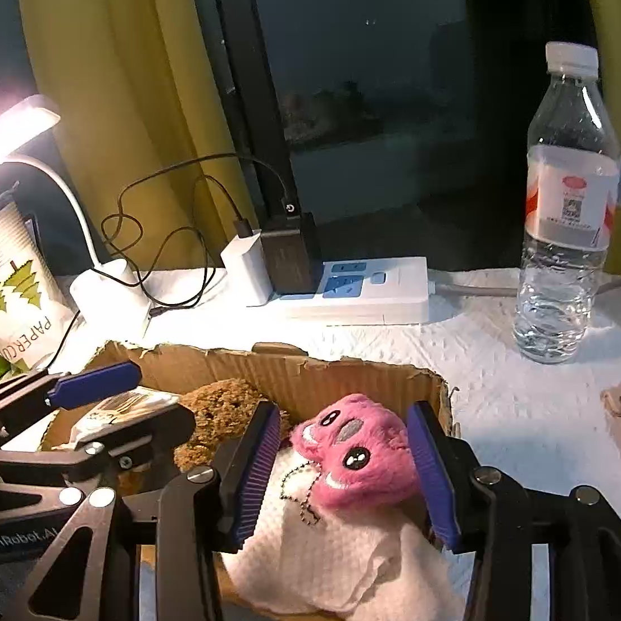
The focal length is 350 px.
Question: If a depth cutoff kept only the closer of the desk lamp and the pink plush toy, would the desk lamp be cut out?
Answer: yes

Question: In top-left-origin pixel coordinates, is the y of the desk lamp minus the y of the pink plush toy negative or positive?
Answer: negative

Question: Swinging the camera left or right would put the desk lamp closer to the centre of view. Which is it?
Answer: left

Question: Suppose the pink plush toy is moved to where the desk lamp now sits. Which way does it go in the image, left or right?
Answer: left

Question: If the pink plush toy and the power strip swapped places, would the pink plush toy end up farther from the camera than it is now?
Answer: yes

